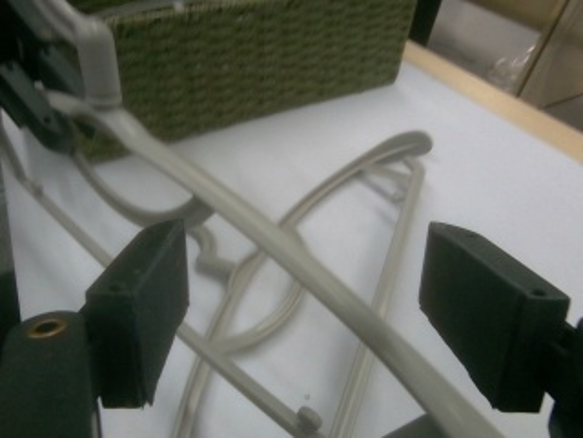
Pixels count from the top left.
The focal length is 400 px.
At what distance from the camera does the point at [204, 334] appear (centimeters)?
The point at [204, 334] sits about 25.2 cm away.
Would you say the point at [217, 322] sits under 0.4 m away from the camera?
Yes.
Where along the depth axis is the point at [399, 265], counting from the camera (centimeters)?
Roughly 29.4 cm.
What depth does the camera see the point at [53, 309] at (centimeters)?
Looks like 25.1 cm.
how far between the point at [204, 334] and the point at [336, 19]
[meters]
About 0.324 m apart.
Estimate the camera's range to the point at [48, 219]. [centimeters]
Around 30.4 cm.
